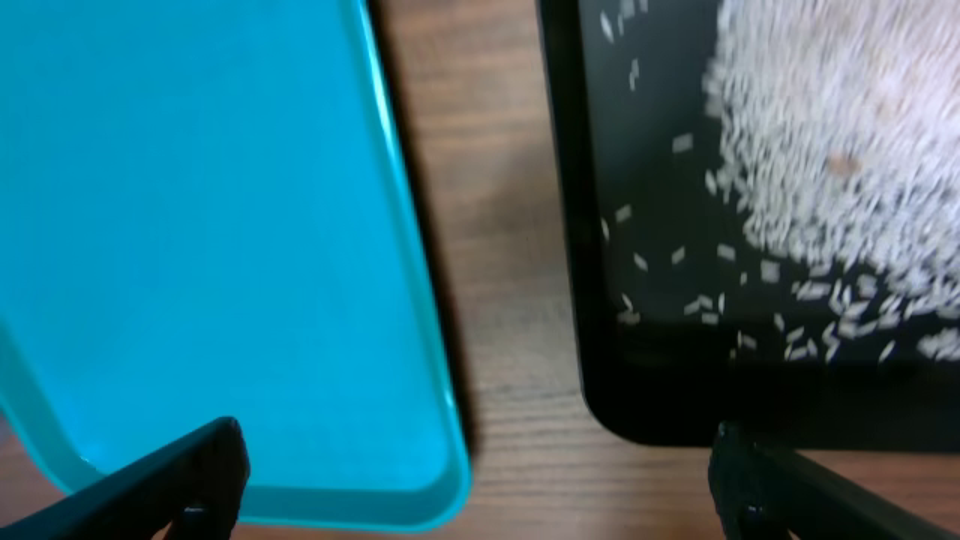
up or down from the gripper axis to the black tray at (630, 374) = Down.
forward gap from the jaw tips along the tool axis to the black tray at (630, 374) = 9.7 cm.
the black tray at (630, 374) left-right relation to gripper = Right.
